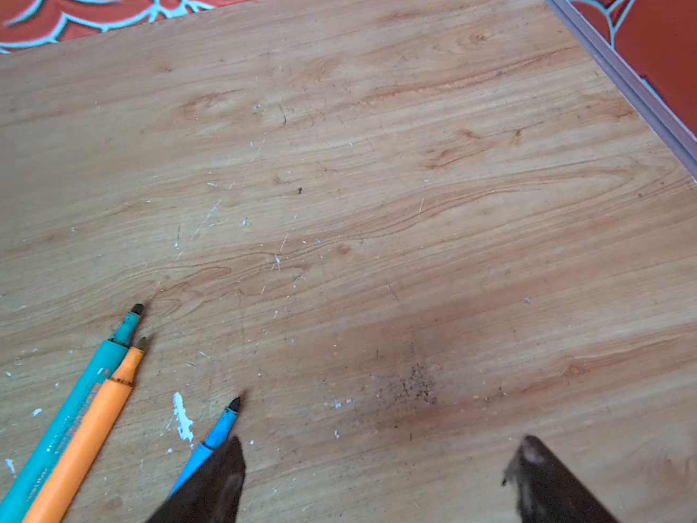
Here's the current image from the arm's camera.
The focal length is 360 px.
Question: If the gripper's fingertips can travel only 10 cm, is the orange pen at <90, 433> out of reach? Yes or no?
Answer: Yes.

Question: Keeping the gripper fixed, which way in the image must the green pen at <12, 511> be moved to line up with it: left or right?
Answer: Right.

